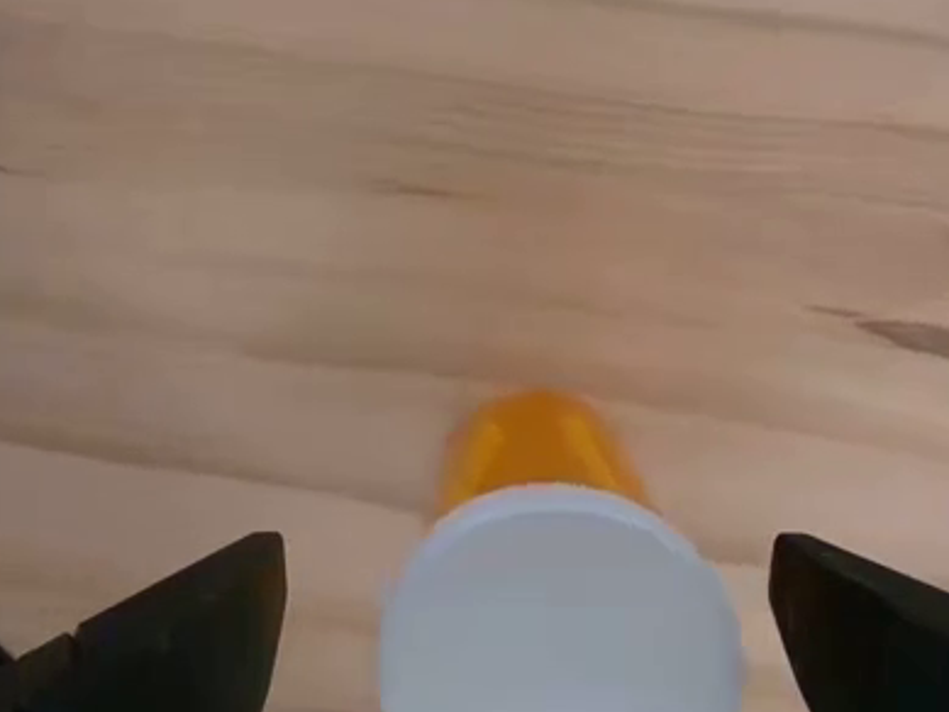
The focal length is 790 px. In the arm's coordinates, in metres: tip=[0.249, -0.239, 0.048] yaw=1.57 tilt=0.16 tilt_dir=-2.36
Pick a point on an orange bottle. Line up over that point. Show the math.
Orange bottle: pixel (559, 642)
Going straight down, the gripper lands at: (539, 559)
Gap right in the image ≈ 0.002 m
Gap up in the image ≈ -0.003 m
Image right, in the arm's axes = (cos(yaw), sin(yaw)) = (cos(1.57), sin(1.57)) = (0.001, 1.000)
Image up, in the arm's axes = (-sin(yaw), cos(yaw)) = (-1.000, 0.001)
Move = gap right * image right + gap up * image up = 0.002 * (0.001, 1.000) + (-0.003) * (-1.000, 0.001) = (0.003, 0.002) m
Goal = tip + move = (0.249, -0.239) + (0.003, 0.002) = (0.252, -0.237) m
Distance to move = sqrt(0.003^2 + 0.002^2) = 0.004 m
Lined up to begin with (within 0.02 m)? 0.004 < 0.02, so yes
